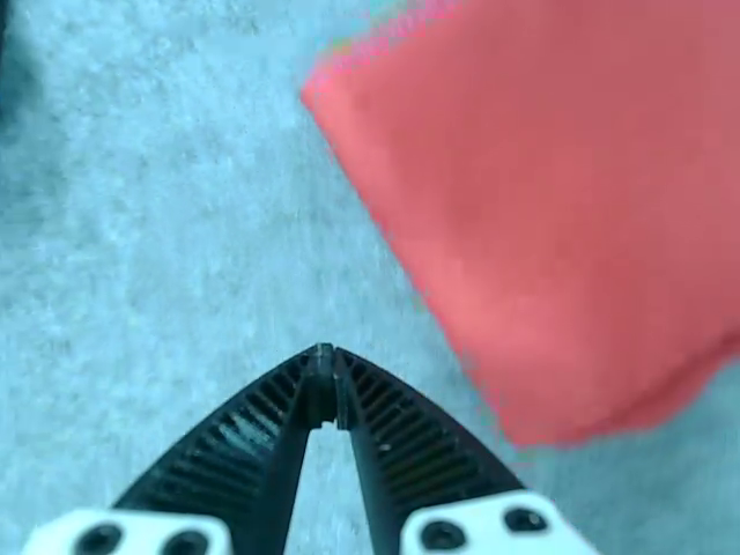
Compute the depth of the surface at <335, 169> in camera coordinates.
~0.183 meters.
If you stretched a string from the surface at <86, 102> straight to the surface at <730, 303>, how long would it be?
~0.236 meters.
How far away from the viewer does the surface at <86, 102> sit?
~0.180 meters.
From where this photo was taken, how far away is the surface at <60, 174>?
~0.185 meters.
Find the distance between the surface at <91, 340> and the camera.
~0.196 meters.
what is distance of the surface at <725, 330> to the camera
~0.189 meters.
